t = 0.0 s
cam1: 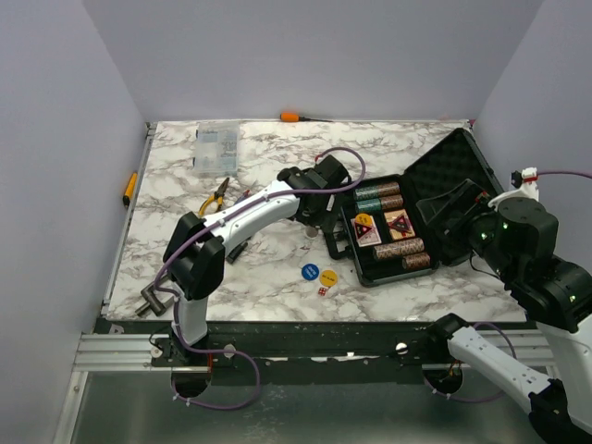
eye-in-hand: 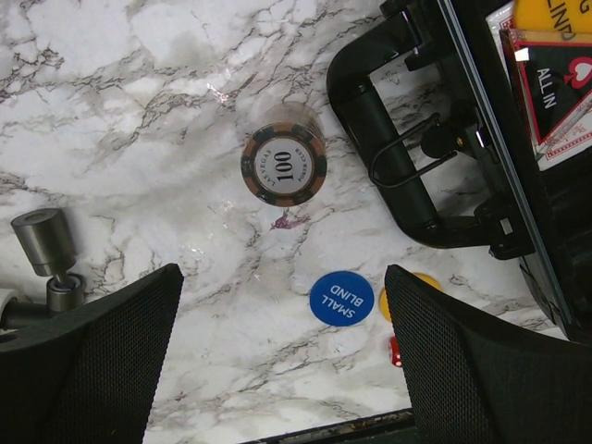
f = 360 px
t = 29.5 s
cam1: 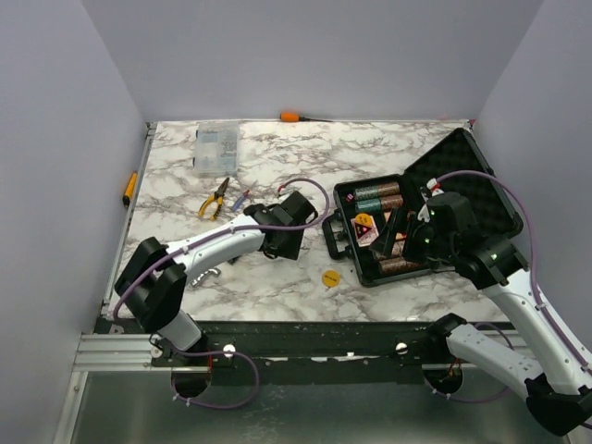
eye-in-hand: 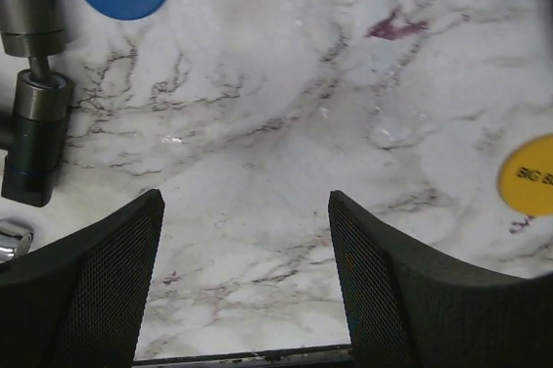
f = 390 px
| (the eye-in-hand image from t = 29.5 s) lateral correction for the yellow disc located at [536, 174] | Right. |
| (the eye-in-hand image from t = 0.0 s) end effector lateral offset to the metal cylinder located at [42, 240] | Left: 163 millimeters. |
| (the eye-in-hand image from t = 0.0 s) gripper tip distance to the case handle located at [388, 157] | 100 millimeters. |
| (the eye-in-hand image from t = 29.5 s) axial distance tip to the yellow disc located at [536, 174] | 36 millimeters. |
